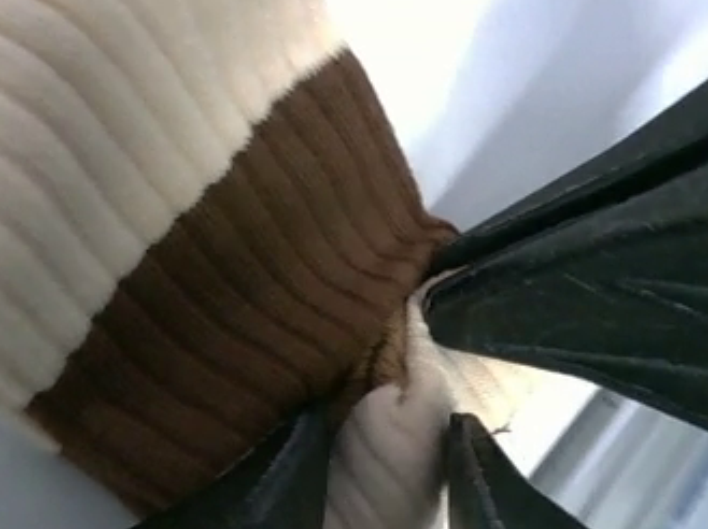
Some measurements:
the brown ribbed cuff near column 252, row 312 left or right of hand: left
